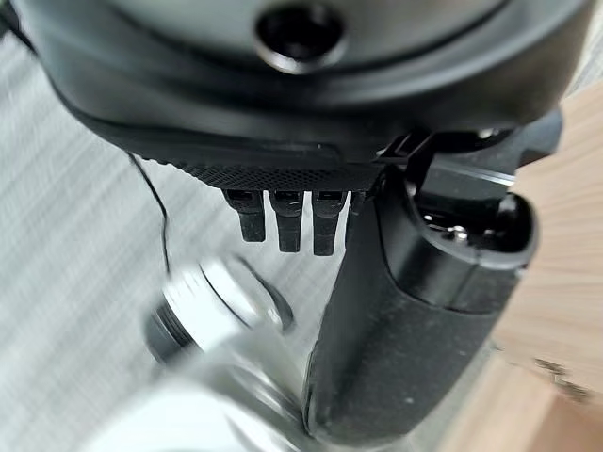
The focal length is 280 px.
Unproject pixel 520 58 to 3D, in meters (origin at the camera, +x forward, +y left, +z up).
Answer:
(0.044, -0.032, 0.028)

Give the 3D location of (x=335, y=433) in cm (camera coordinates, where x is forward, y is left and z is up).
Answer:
(8.6, -0.6, -5.9)

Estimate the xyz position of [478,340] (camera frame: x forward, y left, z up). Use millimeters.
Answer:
(64, -36, -23)

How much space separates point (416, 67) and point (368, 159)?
0.022 m

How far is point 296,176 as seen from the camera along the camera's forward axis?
8.1cm

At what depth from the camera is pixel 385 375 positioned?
6.9 cm

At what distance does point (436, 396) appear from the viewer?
0.240 ft

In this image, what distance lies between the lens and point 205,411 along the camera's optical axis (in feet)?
0.373

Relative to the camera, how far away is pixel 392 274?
0.058m

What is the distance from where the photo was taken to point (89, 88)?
5.0cm

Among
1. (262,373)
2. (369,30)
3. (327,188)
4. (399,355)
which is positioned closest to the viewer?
(369,30)

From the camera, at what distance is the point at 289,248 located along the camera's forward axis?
0.570 feet

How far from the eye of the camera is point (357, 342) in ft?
0.224

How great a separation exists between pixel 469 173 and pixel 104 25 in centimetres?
6.5

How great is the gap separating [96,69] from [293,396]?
0.401 ft

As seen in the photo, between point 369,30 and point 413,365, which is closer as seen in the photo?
point 369,30

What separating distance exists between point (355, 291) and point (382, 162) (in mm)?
31

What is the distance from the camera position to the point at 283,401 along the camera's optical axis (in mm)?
117

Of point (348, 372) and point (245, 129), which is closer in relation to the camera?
point (245, 129)

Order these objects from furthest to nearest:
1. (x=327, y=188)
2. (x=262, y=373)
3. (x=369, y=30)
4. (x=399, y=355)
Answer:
(x=262, y=373)
(x=327, y=188)
(x=399, y=355)
(x=369, y=30)

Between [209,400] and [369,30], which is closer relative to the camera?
[369,30]

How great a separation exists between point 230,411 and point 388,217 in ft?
0.338

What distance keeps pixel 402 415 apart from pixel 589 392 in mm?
354
